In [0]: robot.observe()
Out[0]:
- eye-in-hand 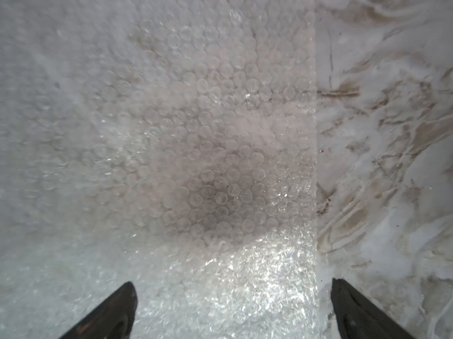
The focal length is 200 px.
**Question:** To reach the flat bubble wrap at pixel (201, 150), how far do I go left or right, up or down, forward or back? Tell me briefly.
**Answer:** Estimate: 27 millimeters left, 36 millimeters up and 81 millimeters forward.

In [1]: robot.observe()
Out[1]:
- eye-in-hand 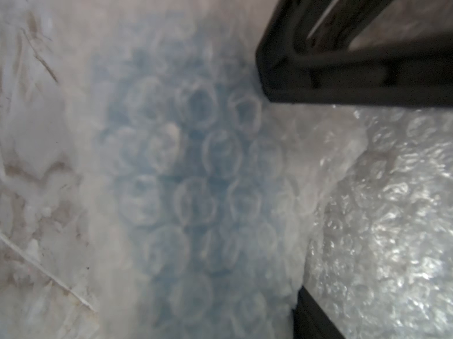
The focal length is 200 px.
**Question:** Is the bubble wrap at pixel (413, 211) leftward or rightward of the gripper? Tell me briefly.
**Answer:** Right for the bubble wrap at pixel (413, 211).

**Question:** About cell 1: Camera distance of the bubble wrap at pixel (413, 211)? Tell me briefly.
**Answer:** Depth: 77 millimeters.

